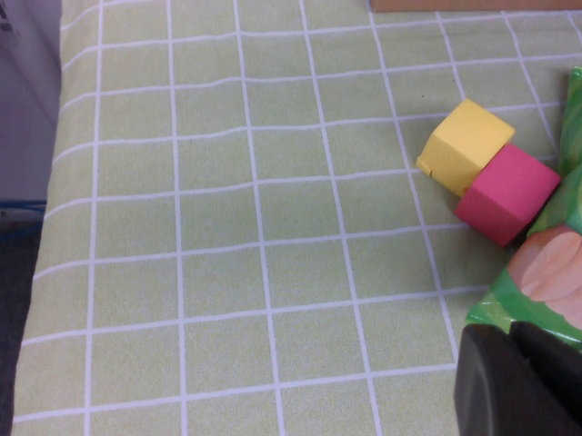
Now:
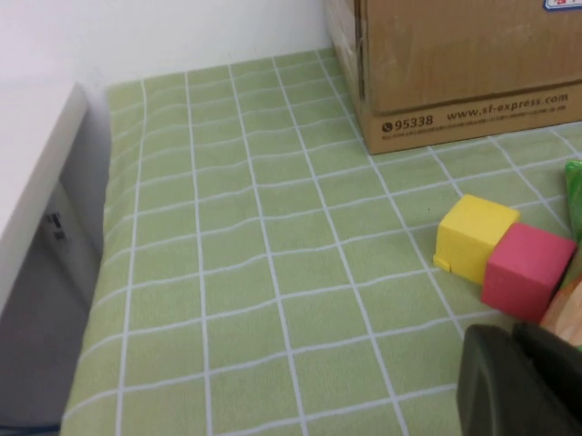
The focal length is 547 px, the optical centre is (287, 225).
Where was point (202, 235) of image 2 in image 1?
[176, 89]
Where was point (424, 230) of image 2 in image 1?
[413, 122]
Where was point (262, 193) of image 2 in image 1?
[246, 45]
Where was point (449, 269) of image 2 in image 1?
[430, 173]
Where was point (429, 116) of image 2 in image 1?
out of view
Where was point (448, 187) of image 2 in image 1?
[448, 71]
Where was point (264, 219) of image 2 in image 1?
[246, 80]
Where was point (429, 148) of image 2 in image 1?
[437, 14]
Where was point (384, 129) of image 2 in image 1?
out of view
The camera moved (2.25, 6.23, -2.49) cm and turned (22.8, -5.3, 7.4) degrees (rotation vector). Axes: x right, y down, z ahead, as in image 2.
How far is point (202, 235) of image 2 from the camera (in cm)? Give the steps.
Same point in image 1: (176, 89)
Lens distortion: small
With the camera's turn undone = (176, 89) rotated by (-22.8, 5.3, -7.4) degrees = (227, 322)
Parallax in y = 322 - 235 = 87 px
Pixels from centre = 322 - 225 = 97 px
Depth = (focal length * move down - pixels from centre * move ahead) / parallax = (547 * 6.23 - 97 * (-2.49)) / 87 = (3407.81 - (-241.53)) / 87 = 3649.34 / 87 = 41.9 cm
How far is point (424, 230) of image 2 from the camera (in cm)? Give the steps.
Same point in image 1: (413, 122)
Lens distortion: small
With the camera's turn undone = (413, 122) rotated by (-22.8, 5.3, -7.4) degrees = (468, 323)
Parallax in y = 323 - 230 = 93 px
Pixels from centre = 323 - 225 = 98 px
Depth = (focal length * move down - pixels from centre * move ahead) / parallax = (547 * 6.23 - 98 * (-2.49)) / 93 = (3407.81 - (-244.02)) / 93 = 3651.83 / 93 = 39.3 cm
